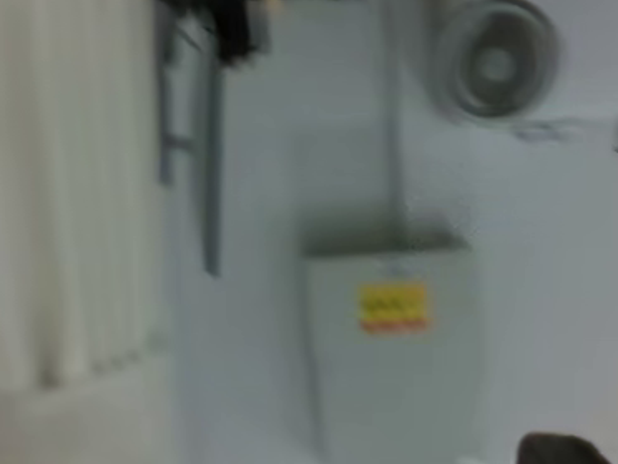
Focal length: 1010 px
In this image, the depth of the surface at column 211, row 416 is roughly 11.3 feet.
Taking depth into account, the surface at column 608, row 187 and the surface at column 414, row 39 are 2.6 feet apart.
In camera coordinates, the surface at column 294, row 345 has a depth of 11.2 feet.
The depth of the surface at column 608, row 187 is 11.0 feet.
Seen from the camera, of the surface at column 588, row 388 and the surface at column 137, row 183 the further one is the surface at column 588, row 388.
The distance between the lens and the surface at column 311, row 333 is 11.2 feet.
